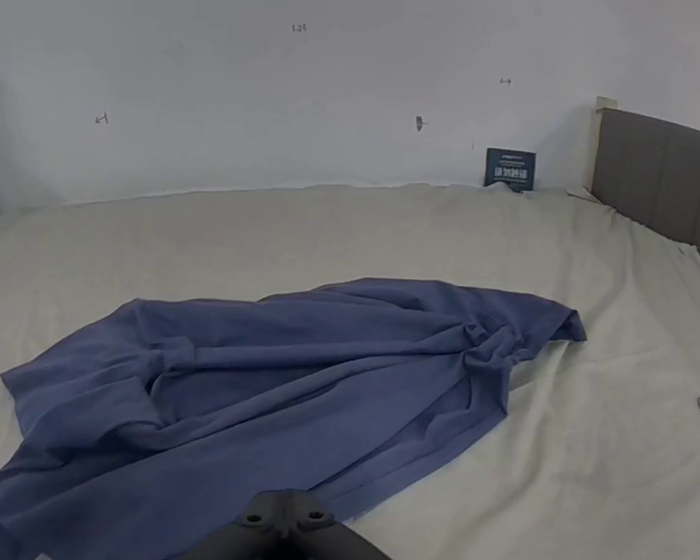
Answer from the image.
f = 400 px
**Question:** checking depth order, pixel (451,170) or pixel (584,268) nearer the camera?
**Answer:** Pixel (584,268) is closest.

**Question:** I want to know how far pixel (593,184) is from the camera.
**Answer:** I'd say 1.102 meters.

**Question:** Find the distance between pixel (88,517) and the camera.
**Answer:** It's 0.195 meters away.

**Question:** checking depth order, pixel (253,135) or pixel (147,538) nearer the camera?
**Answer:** Pixel (147,538) is in front.

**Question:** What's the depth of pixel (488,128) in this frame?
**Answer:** Somewhere near 1.139 meters.

